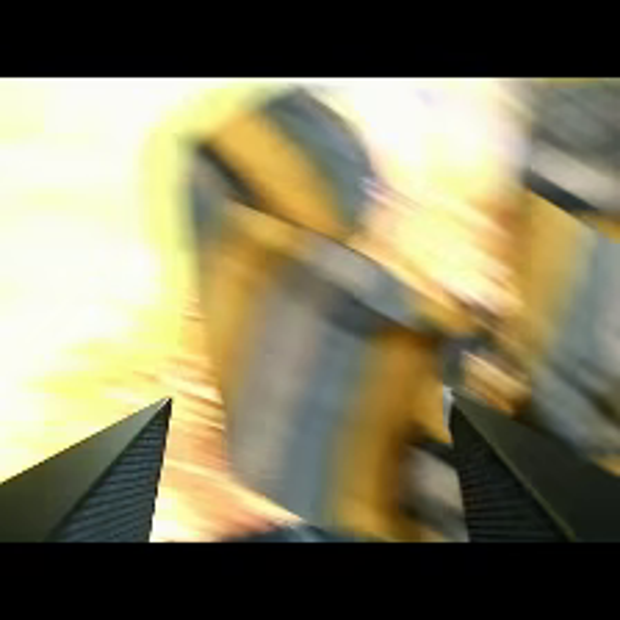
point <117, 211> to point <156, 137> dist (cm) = 4.6
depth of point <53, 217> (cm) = 34.8
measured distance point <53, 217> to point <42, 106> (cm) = 5.7
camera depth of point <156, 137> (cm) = 36.2
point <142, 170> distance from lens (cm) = 36.0
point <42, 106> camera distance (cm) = 34.5
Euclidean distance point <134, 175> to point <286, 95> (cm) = 9.8
